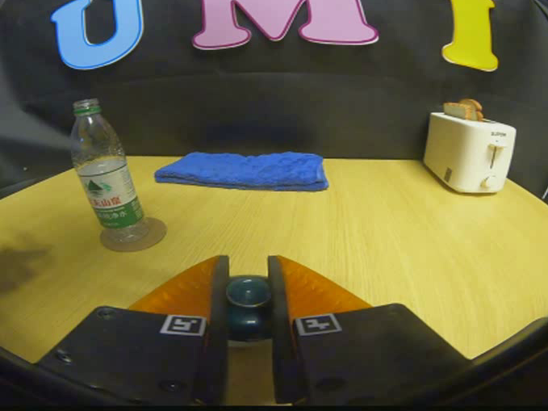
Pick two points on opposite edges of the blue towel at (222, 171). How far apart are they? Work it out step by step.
True span: about 32.9 cm
Endpoints: (156, 171), (323, 171)
Span in the image = 323 - 156 = 167 px
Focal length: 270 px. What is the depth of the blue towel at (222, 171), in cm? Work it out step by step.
Distance = focal length * true span / span in the image = 270 * 32.9 / 167 = 53.2 cm
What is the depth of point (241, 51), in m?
0.491
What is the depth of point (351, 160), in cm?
59.3
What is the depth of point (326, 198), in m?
0.419
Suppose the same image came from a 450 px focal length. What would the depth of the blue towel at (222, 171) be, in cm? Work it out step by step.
Distance = focal length * true span / span in the image = 450 * 32.9 / 167 = 88.7 cm
